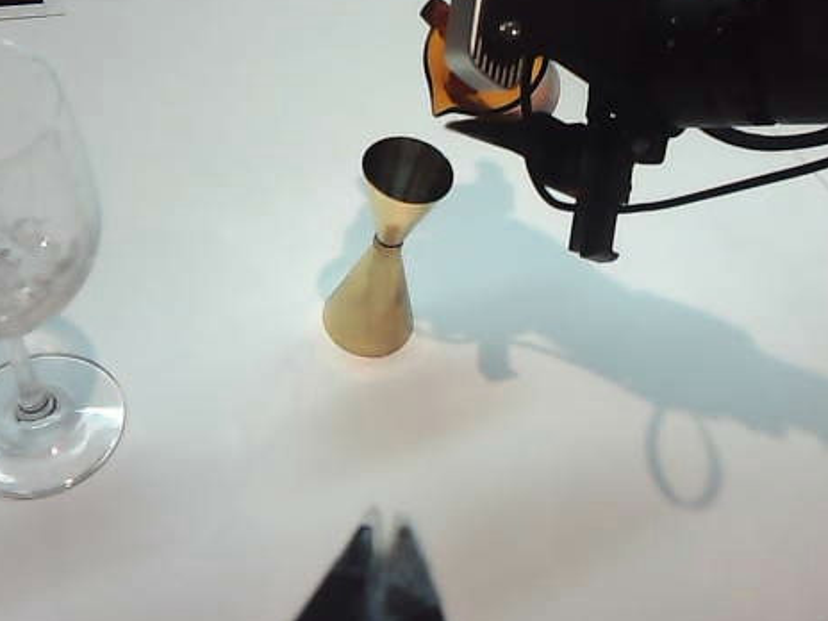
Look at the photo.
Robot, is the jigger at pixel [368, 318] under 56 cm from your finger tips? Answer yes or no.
Yes
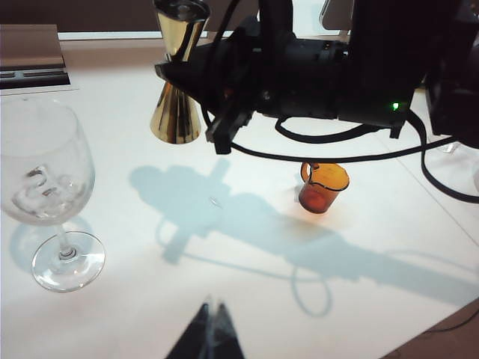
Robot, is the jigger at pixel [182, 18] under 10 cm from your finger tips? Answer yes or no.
No
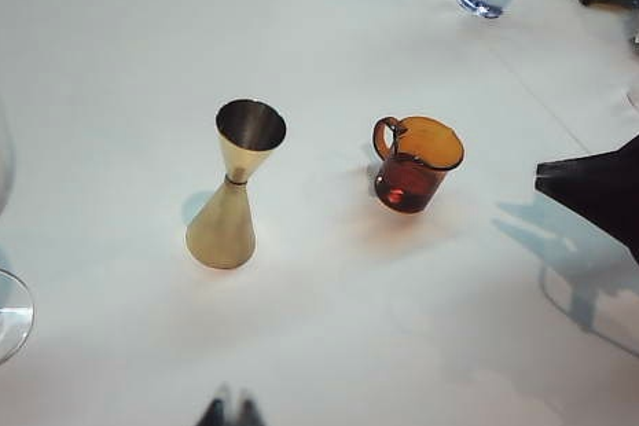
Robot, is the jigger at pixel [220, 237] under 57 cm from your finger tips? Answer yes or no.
Yes
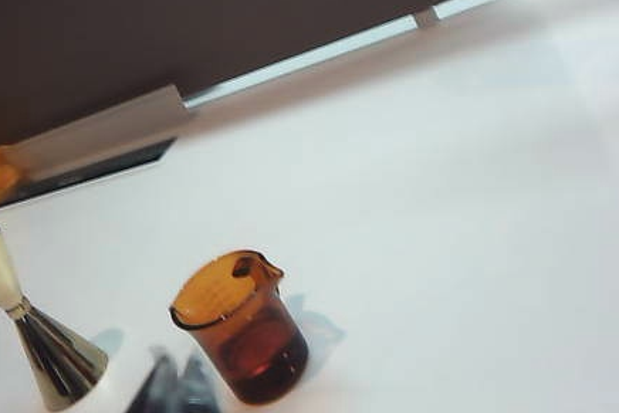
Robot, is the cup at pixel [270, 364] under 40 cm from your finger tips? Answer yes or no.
Yes
